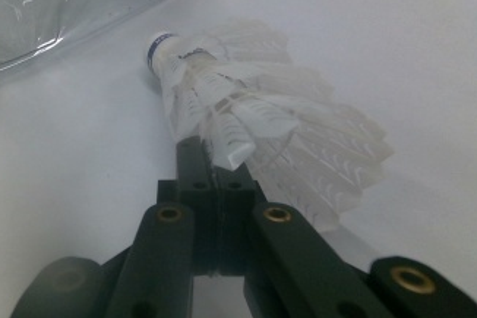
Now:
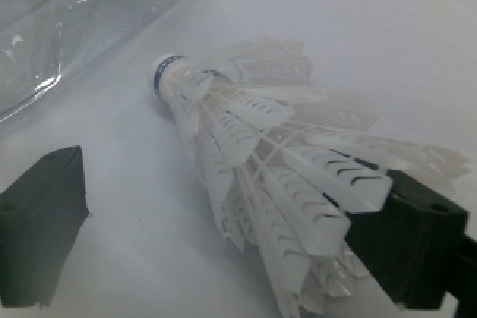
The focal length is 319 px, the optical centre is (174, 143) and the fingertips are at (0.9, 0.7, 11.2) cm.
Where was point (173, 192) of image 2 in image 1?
[144, 154]
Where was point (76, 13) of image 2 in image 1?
out of view
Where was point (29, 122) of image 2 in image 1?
[26, 76]
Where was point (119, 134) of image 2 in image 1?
[106, 98]
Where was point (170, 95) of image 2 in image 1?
[157, 67]
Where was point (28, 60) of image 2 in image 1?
[34, 20]
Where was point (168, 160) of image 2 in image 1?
[147, 126]
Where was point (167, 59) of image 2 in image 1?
[161, 36]
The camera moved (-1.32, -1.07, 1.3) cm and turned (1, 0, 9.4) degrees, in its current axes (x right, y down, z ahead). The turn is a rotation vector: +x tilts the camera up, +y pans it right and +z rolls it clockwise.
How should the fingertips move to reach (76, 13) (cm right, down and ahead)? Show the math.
Match in image 1: out of view, so can't triangulate
Depth by eye ≈ 25.2 cm
Right of the camera = (x - centre x) · depth / focal length = (76 - 174) · 25.2 / 319 = -7.7 cm
Down from the camera = (y - centre y) · depth / focal length = (13 - 143) · 25.2 / 319 = -10.3 cm
From the fingertips = (right, down, depth) - fingertips = (-7.7, -10.3, 25.2) - (0.9, 0.7, 11.2) = (-8.6, -11.0, 14.0) cm
Would closing now pinch that exact spot? no
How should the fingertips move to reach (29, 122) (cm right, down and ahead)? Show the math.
Match in image 1: (26, 76)
Lens distortion: small
With the camera's turn undone = (26, 76) rotated by (-1, 0, -9.4) degrees = (18, 107)
Parallax in y = 107 - 122 = -15 px
Pixels from centre = 107 - 143 = -36 px
Depth = (focal length · move down - pixels from centre · move ahead) / parallax = (319 · (-1.07) - (-36) · 1.3) / (-15) = (-341.33 - (-46.8)) / (-15) = -294.53 / (-15) = 19.6 cm
Right of the camera = (x - centre x) · depth / focal length = (29 - 174) · 19.6 / 319 = -8.9 cm
Down from the camera = (y - centre y) · depth / focal length = (122 - 143) · 19.6 / 319 = -1.3 cm
From the fingertips = (right, down, depth) - fingertips = (-8.9, -1.3, 19.6) - (0.9, 0.7, 11.2) = (-9.8, -2.0, 8.4) cm
Would closing now pinch that exact spot? no
